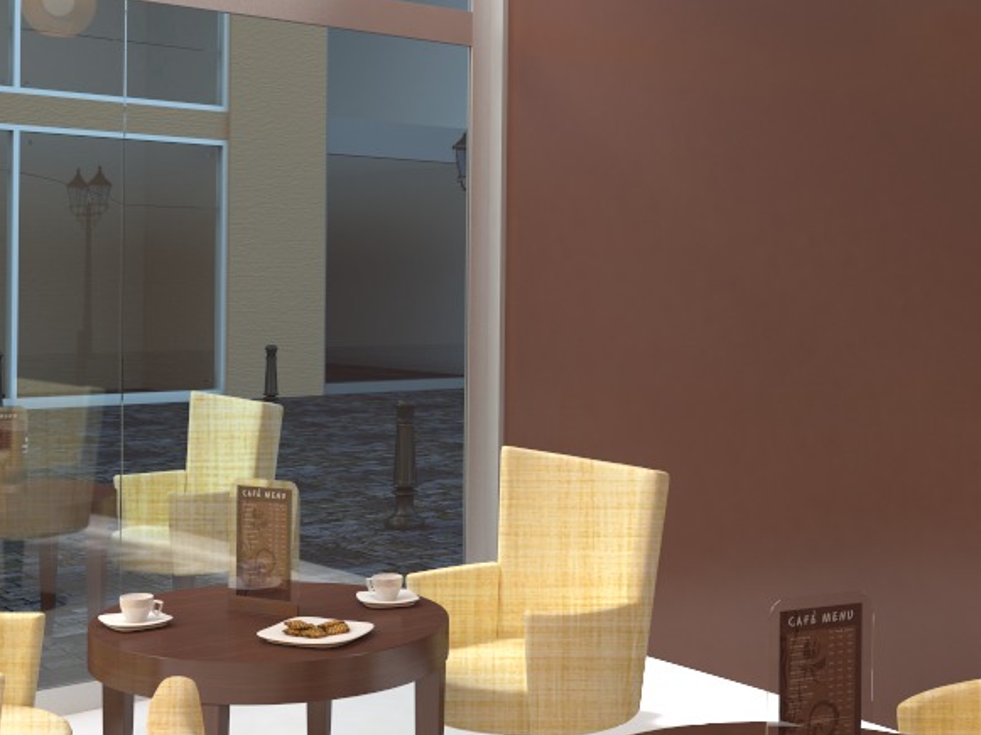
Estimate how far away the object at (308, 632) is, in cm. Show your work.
Endpoints: (262, 629), (364, 635)
True span ≈ 23.8 cm
Span in the image = √((364 − 262)² + (635 − 629)²) = 102 px
Focal length ≈ 1500 px
Depth = focal length × true span ÷ span in the image = 1500 × 23.8 ÷ 102 = 350.0 cm
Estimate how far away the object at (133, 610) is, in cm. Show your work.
Endpoints: (100, 622), (171, 615)
True span ≈ 17.2 cm
Span in the image = √((171 − 100)² + (622 − 615)²) = 71 px
Depth = focal length × true span ÷ span in the image = 1500 × 17.2 ÷ 71 = 363.4 cm
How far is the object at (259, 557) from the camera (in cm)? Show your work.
Endpoints: (264, 480), (262, 615)
True span ≈ 33.6 cm
Span in the image = √((264 − 262)² + (615 − 480)²) = 135 px
Depth = focal length × true span ÷ span in the image = 1500 × 33.6 ÷ 135 = 373.3 cm
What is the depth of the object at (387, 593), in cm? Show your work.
Endpoints: (356, 599), (417, 593)
True span ≈ 15.6 cm
Span in the image = √((417 − 356)² + (599 − 593)²) = 61 px
Depth = focal length × true span ÷ span in the image = 1500 × 15.6 ÷ 61 = 383.6 cm
